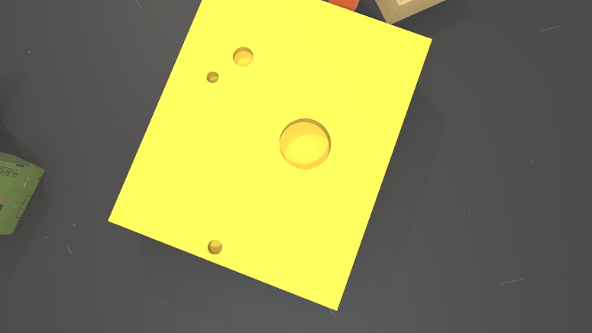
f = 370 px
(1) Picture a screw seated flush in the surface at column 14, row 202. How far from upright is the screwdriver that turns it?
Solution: 90 degrees
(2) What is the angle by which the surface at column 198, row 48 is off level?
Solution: 0 degrees
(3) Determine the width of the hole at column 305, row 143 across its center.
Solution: 3.9 cm
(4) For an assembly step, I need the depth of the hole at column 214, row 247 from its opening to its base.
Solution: 1.1 cm
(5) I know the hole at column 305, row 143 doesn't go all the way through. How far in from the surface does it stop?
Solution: 1.1 cm
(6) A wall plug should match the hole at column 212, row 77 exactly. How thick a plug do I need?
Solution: 0.9 cm
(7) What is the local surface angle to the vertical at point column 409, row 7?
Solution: 0 degrees
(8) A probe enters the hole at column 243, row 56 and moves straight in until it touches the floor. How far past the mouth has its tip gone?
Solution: 0.7 cm
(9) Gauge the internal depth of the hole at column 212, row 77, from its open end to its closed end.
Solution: 1.0 cm
